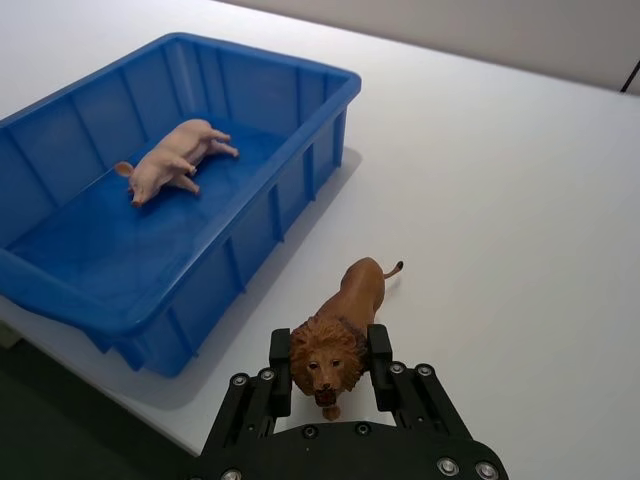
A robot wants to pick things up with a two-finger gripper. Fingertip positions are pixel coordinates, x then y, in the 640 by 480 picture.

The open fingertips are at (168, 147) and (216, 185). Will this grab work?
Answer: Yes

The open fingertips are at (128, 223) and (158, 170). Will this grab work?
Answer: No

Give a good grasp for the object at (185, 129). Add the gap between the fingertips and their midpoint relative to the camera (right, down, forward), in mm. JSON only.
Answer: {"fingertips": [[119, 181], [172, 210]], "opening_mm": 58, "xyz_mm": [-128, -33, 291]}

